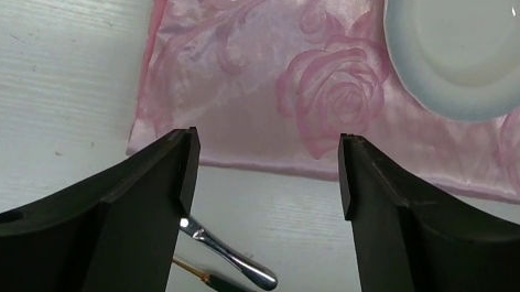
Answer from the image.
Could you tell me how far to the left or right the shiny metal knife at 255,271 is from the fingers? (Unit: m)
0.021 meters left
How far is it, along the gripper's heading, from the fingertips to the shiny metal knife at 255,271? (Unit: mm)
46 millimeters
